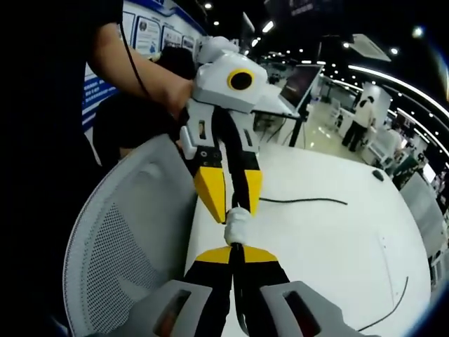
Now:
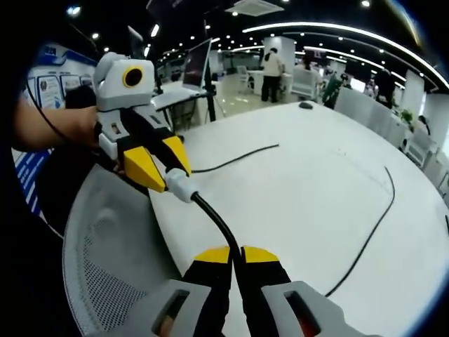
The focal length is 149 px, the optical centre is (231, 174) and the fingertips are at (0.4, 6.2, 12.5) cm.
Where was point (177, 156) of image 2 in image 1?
[249, 195]
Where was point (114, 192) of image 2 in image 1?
[169, 168]
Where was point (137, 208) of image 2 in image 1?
[182, 194]
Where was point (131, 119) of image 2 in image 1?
[222, 126]
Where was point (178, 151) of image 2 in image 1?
[253, 189]
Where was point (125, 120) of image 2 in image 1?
[216, 124]
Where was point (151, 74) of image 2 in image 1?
[260, 86]
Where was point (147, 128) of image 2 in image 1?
[236, 146]
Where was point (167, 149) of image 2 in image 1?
[244, 181]
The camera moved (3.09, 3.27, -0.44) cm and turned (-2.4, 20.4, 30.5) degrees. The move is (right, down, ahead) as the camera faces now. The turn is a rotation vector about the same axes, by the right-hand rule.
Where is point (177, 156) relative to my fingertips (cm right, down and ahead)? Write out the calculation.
In image 1: (249, 195)
Lens distortion: small
Corrected for the turn = (249, 195) rotated by (2.4, -20.4, -30.5) degrees = (204, 191)
Disparity in y = 191 − 156 = 35 px
Pixels from centre = 191 − 174 = 17 px
Depth = (focal length × move down − pixels from centre × move ahead) / disparity = (149 × 3.27 − 17 × (-0.44)) / 35 = (487.23 − (-7.48)) / 35 = 494.71 / 35 = 14.1 cm
Right of the camera ≈ -5.4 cm
Down from the camera ≈ -1.8 cm
Offset = (right, down, depth) − fingertips = (-5.4, -1.8, 14.1) − (0.4, 6.2, 12.5) = (-5.8, -8.0, 1.6) cm
Is that point where the fingertips would close? no
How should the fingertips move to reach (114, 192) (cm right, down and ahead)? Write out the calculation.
In image 1: (169, 168)
Lens distortion: too large to triangulate
Estimated depth ≈ 23.6 cm
Right of the camera ≈ -24.0 cm
Down from the camera ≈ 3.7 cm
Offset = (right, down, depth) − fingertips = (-24.0, 3.7, 23.6) − (0.4, 6.2, 12.5) = (-24.4, -2.5, 11.1) cm
Is that point where the fingertips would close? no
